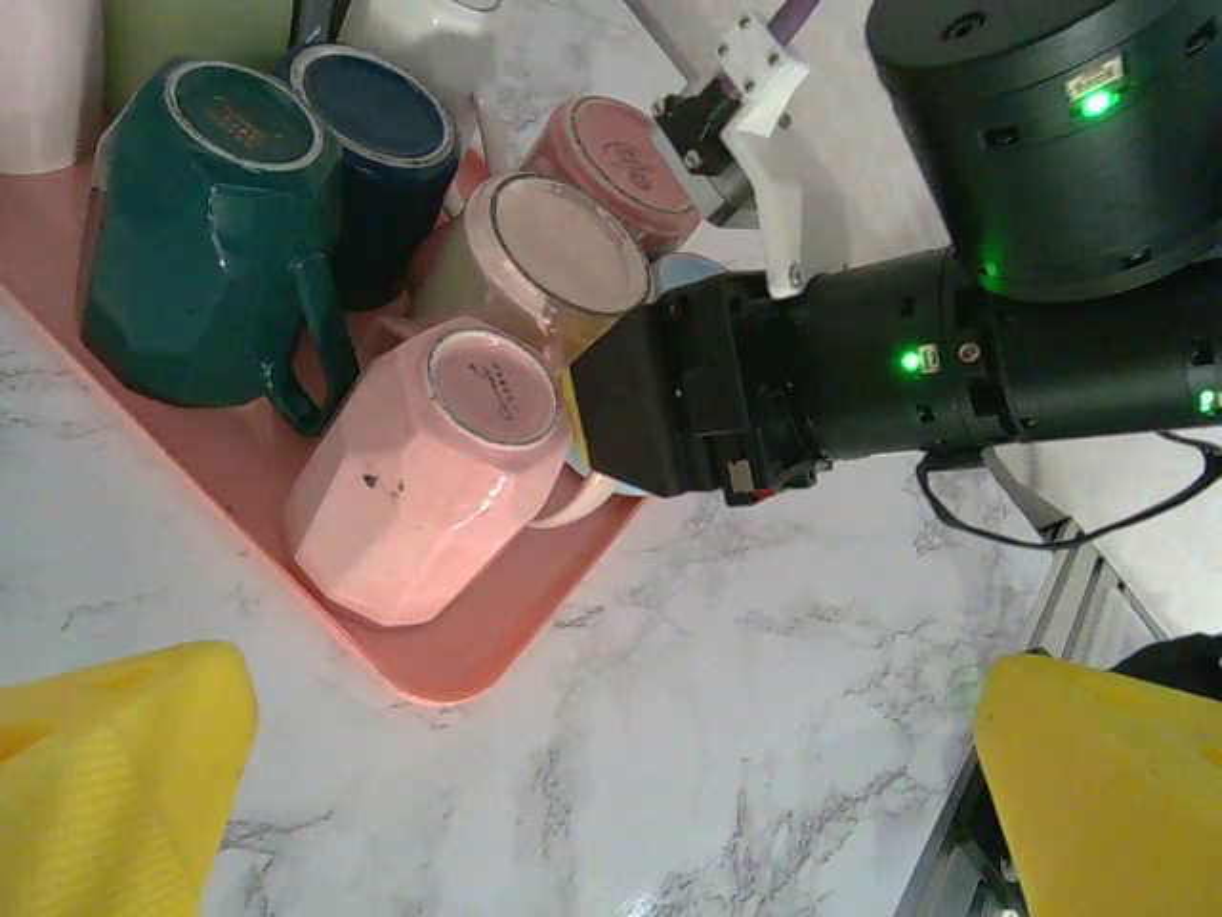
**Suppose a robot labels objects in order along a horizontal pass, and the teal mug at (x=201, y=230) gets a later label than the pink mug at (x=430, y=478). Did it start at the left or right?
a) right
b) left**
a)

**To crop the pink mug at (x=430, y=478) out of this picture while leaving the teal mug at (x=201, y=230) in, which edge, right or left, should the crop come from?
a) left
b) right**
b)

